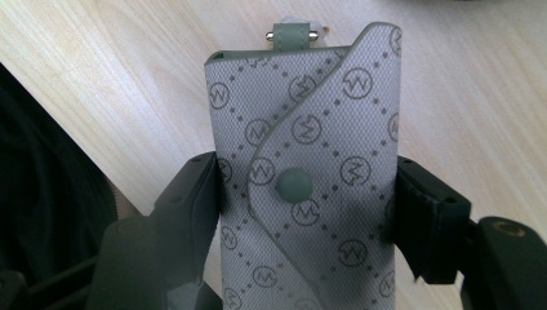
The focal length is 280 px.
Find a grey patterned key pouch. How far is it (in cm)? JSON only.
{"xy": [305, 101], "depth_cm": 7.2}
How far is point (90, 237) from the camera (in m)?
0.249
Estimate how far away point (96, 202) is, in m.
0.245
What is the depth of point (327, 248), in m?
0.080
